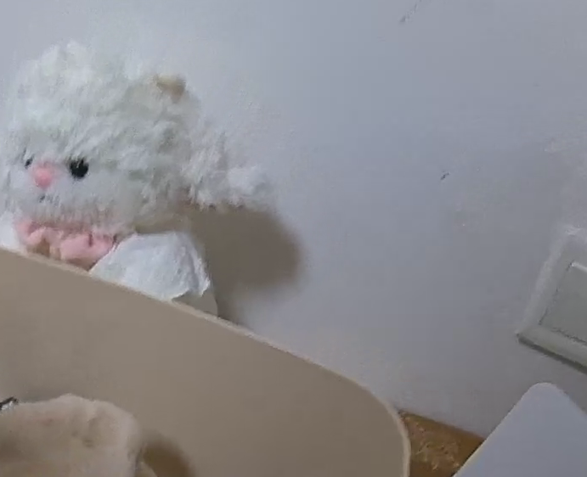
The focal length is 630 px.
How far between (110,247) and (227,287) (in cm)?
13.8

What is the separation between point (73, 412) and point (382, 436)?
13.8 cm

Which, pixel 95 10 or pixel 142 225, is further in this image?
pixel 95 10

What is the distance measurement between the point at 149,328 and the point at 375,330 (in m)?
0.195

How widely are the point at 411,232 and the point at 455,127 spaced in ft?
0.251

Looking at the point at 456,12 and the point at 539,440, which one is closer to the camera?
the point at 539,440

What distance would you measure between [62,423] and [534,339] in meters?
0.323

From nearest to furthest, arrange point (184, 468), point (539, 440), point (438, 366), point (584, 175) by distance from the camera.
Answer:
1. point (539, 440)
2. point (184, 468)
3. point (584, 175)
4. point (438, 366)

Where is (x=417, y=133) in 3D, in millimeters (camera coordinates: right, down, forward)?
(78, -67, 388)

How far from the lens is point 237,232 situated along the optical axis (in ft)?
1.432

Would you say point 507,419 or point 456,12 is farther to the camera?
point 456,12

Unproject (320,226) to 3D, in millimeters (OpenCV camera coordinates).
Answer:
(18, -9, 424)

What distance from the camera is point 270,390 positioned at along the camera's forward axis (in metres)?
0.294

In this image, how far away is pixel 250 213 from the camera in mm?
430

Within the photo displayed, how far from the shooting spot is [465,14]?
352 millimetres

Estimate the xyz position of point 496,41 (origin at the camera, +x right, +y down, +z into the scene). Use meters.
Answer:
(0.124, -0.122, 0.355)

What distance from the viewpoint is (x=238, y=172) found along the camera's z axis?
1.142 feet

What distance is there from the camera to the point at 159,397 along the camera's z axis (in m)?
0.316

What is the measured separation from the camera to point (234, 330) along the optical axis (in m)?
0.293

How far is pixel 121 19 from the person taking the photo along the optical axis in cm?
38.6

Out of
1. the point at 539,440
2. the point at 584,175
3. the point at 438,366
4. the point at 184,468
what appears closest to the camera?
the point at 539,440

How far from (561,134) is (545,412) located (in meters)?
0.171

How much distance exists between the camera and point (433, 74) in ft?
1.217
